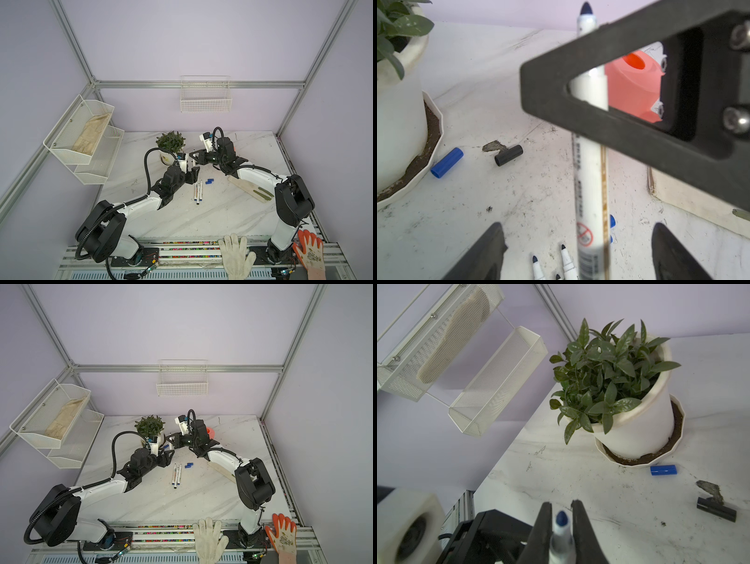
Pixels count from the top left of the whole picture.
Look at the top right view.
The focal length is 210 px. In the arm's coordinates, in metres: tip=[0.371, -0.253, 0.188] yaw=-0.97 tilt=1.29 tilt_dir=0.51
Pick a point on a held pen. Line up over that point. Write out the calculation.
Held pen: pixel (591, 190)
Spot straight below the gripper: (578, 237)
Error right in the picture ≈ -0.006 m, after correcting for the viewing angle (in raw pixels, the point is right of the landing spot)
Error up in the picture ≈ 0.003 m
Picture right, in the arm's axes = (cos(yaw), sin(yaw)) = (cos(-0.97), sin(-0.97)) = (0.565, -0.825)
Picture up, in the arm's axes = (-sin(yaw), cos(yaw)) = (0.825, 0.565)
Move = error right × picture right + error up × picture up = -0.006 × (0.565, -0.825) + 0.003 × (0.825, 0.565) = (-0.001, 0.007) m
Target = tip + move = (0.371, -0.253) + (-0.001, 0.007) = (0.370, -0.246) m
Distance to move = √((-0.001)² + 0.007²) = 0.007 m
Lined up before the move (within 0.02 m)? 0.007 < 0.02, so yes
